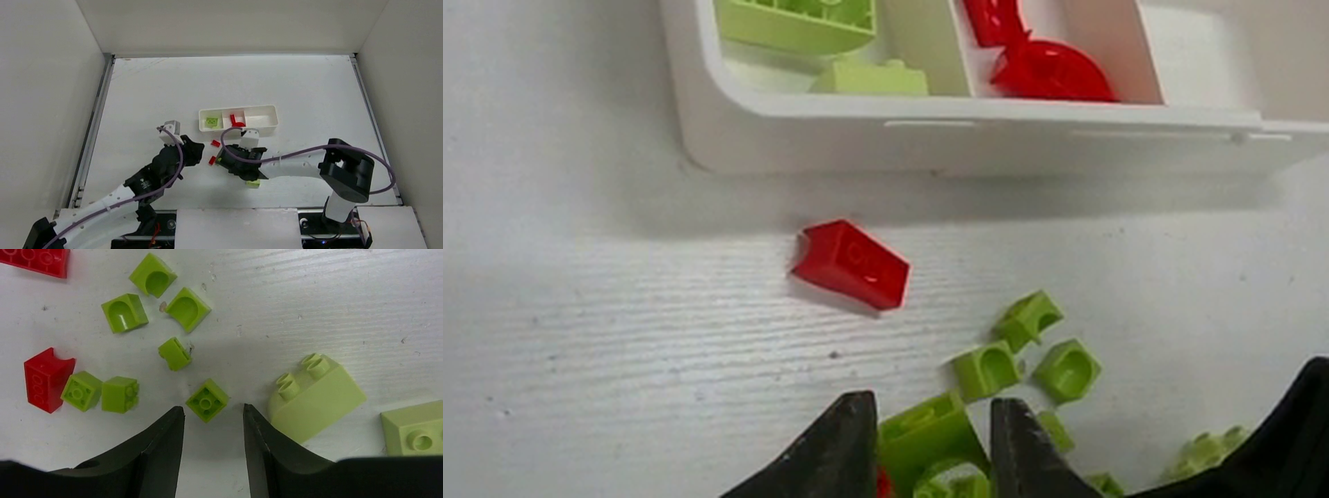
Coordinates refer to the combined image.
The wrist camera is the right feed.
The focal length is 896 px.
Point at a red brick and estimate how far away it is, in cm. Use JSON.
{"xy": [852, 264], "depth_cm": 27.6}
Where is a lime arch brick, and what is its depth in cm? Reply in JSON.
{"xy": [927, 435], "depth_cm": 25.8}
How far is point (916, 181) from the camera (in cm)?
31.4
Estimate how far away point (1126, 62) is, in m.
0.34
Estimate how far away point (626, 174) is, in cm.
26.1
